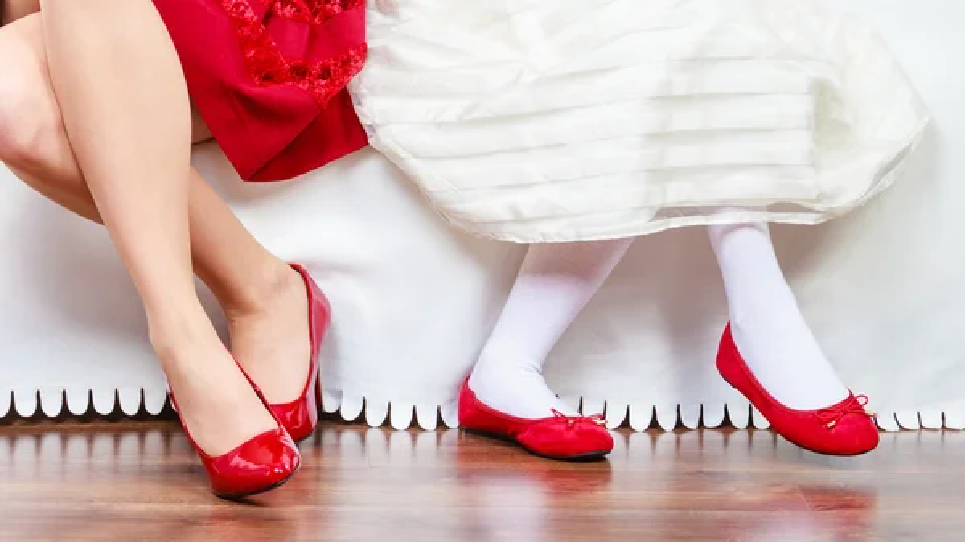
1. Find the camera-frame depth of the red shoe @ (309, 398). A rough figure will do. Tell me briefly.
Depth: 2.4 metres.
